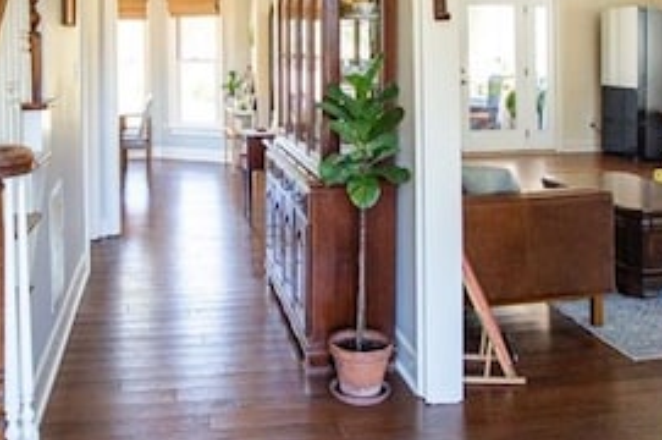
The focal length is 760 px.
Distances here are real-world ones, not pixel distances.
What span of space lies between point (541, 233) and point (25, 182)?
2.74 meters

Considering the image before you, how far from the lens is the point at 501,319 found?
452 centimetres

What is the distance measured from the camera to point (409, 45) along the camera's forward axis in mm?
3321

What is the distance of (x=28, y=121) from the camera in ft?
9.56

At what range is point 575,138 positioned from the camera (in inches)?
416

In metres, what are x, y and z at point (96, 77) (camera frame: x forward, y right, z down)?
(5.54, -1.77, -1.08)

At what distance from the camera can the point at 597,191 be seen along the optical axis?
13.7ft

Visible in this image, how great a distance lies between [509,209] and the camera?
3.99m

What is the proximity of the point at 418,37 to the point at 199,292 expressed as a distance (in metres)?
2.31

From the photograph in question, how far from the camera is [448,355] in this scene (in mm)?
3386

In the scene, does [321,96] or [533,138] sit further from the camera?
[533,138]

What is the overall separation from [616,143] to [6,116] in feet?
29.2

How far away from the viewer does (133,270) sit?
16.9ft

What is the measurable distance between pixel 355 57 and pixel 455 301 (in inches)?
47.1

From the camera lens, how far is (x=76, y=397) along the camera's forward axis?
331cm

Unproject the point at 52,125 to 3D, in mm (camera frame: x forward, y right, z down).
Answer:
(3383, -1279, -431)

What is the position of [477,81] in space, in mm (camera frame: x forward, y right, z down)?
(10218, 1935, -1867)

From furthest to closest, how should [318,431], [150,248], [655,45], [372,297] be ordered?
[655,45] > [150,248] > [372,297] > [318,431]

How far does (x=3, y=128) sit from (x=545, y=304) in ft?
9.97

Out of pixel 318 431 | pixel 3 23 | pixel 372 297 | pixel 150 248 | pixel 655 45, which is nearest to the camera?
pixel 3 23

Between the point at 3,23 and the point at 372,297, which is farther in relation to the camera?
the point at 372,297

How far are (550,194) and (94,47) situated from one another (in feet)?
11.2

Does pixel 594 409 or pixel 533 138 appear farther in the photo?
pixel 533 138
